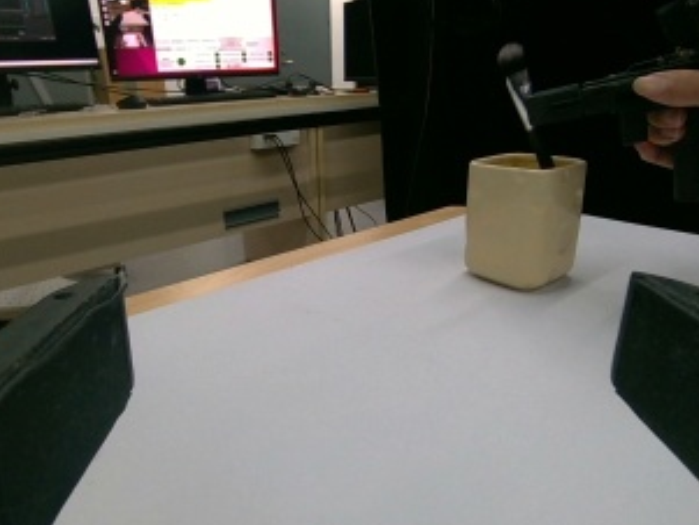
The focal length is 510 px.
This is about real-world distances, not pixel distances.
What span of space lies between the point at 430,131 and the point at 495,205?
995mm

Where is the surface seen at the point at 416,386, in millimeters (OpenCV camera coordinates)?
(43, 80, 328)

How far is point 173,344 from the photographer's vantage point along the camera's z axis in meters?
0.385

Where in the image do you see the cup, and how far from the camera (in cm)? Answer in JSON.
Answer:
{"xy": [523, 217], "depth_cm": 43.8}

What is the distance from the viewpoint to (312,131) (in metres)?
1.683

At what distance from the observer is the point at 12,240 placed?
124.0cm

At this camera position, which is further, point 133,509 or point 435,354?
point 435,354

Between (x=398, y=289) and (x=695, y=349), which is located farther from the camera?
(x=398, y=289)

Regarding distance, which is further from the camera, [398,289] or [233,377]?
[398,289]

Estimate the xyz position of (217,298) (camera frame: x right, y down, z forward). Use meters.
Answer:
(-0.125, 0.034, 0.467)

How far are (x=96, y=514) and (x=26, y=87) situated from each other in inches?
78.35

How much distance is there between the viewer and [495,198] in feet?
1.472

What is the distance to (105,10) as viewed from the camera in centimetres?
156.0

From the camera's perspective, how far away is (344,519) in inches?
9.04

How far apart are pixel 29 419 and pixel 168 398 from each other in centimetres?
28.0

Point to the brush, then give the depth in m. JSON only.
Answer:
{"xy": [525, 114], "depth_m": 0.428}

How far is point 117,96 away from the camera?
71.39 inches

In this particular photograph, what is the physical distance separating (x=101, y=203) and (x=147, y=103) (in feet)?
1.385

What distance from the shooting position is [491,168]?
444mm
